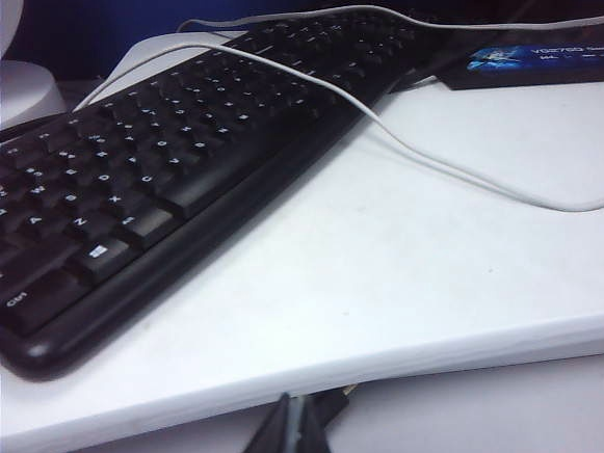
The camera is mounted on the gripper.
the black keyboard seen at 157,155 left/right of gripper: left
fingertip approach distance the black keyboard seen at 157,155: 160 mm
